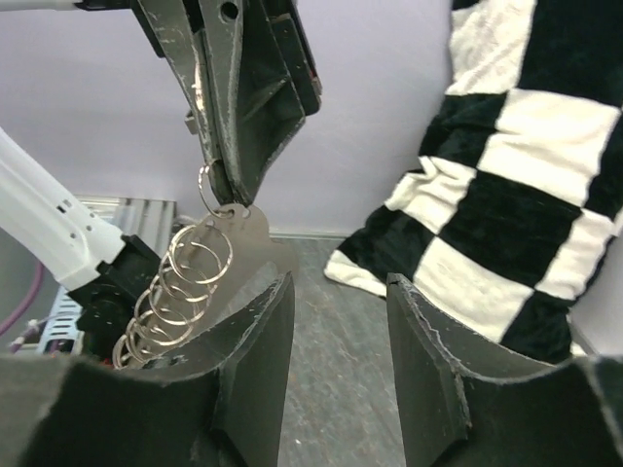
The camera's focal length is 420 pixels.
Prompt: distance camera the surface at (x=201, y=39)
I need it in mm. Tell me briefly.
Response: The z-distance from the camera to the surface at (x=201, y=39) is 183 millimeters.

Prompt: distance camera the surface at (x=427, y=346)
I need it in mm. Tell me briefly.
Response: The z-distance from the camera to the surface at (x=427, y=346) is 81 millimeters.

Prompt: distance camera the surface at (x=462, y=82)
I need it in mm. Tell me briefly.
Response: The z-distance from the camera to the surface at (x=462, y=82) is 659 millimeters.

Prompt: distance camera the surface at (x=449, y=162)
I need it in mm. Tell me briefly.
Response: The z-distance from the camera to the surface at (x=449, y=162) is 635 millimeters.

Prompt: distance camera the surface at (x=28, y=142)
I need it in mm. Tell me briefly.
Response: The z-distance from the camera to the surface at (x=28, y=142) is 686 millimeters.

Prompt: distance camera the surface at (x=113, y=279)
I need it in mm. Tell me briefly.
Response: The z-distance from the camera to the surface at (x=113, y=279) is 428 millimeters.

